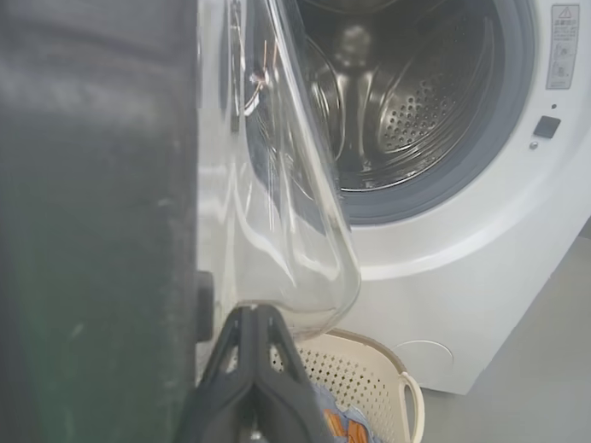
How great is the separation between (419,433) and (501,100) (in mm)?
379

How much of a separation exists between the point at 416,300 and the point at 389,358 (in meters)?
0.09

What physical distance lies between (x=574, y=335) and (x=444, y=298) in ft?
1.70

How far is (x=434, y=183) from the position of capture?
52.3 centimetres

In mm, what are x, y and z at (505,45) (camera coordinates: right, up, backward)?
(206, 173, -432)

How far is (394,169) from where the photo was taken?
53.1 centimetres

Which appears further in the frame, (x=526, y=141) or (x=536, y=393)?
(x=536, y=393)

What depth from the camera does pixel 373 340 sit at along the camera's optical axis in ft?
1.97

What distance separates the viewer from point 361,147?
52.8 centimetres

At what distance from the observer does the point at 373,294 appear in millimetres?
595

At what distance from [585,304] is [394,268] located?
0.72 m

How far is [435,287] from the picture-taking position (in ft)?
1.90

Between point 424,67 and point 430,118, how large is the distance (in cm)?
5.8

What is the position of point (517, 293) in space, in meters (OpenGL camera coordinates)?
(0.294, -0.096, -0.575)

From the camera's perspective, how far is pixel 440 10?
1.413ft

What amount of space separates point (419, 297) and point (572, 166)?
24.0cm

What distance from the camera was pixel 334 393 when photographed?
62.8 centimetres

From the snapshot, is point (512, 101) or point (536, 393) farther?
point (536, 393)

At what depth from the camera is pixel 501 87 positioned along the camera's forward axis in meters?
0.46

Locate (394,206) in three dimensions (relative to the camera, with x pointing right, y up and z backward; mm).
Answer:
(124, 18, -543)
